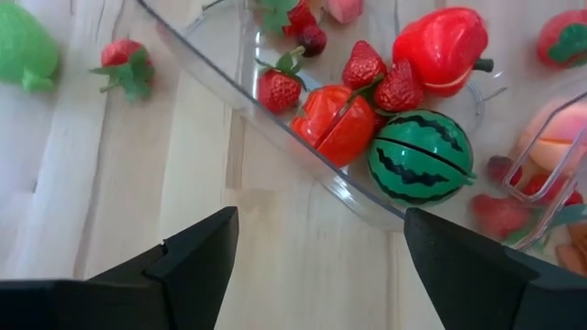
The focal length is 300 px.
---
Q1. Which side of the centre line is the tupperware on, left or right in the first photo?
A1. right

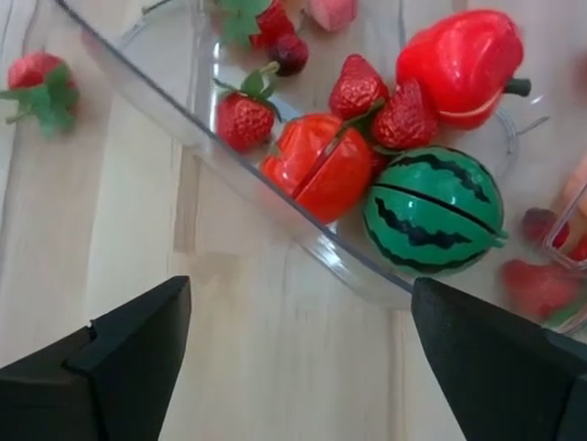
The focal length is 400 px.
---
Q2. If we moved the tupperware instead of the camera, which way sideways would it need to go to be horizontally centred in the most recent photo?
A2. left

